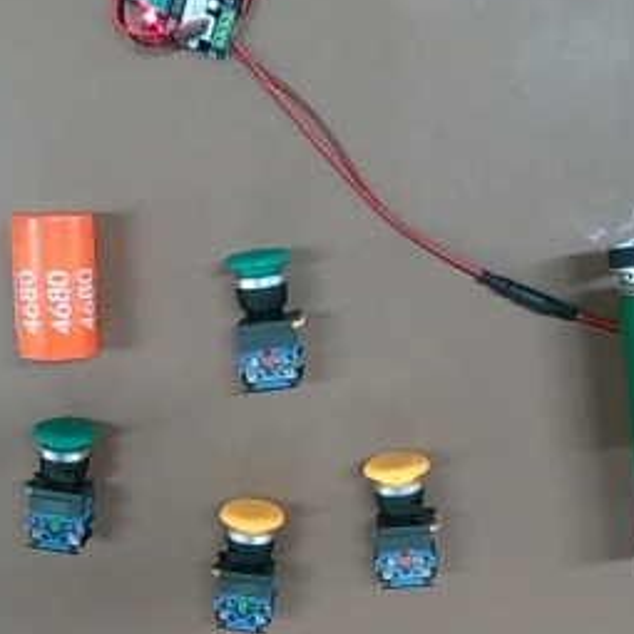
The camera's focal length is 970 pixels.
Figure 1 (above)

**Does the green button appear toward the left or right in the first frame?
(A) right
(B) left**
(B) left

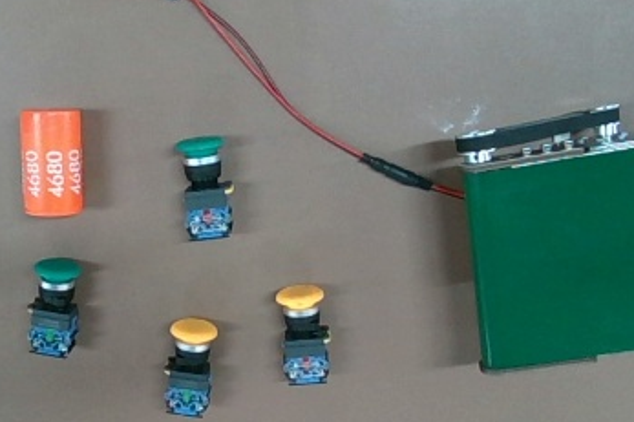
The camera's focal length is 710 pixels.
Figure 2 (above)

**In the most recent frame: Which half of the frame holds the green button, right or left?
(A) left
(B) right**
(A) left

